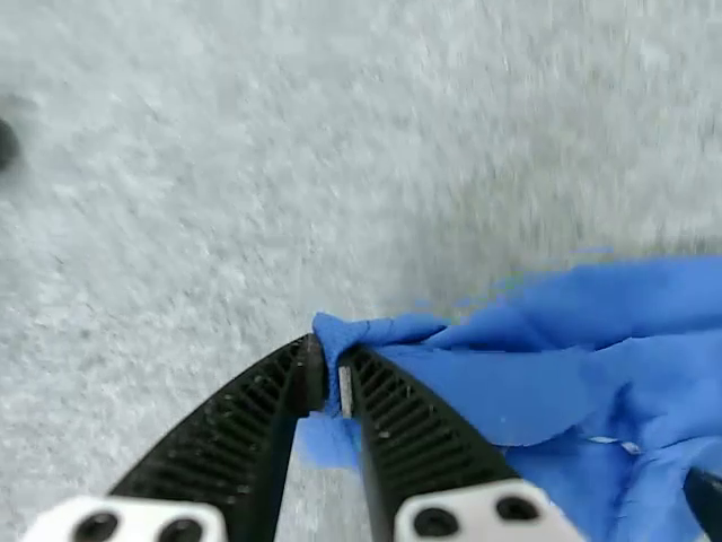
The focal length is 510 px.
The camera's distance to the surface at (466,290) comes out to 27.1 cm.
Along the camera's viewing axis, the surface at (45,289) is 24.7 cm out.
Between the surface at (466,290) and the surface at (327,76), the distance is 13.3 cm.
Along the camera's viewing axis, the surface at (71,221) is 24.9 cm out.
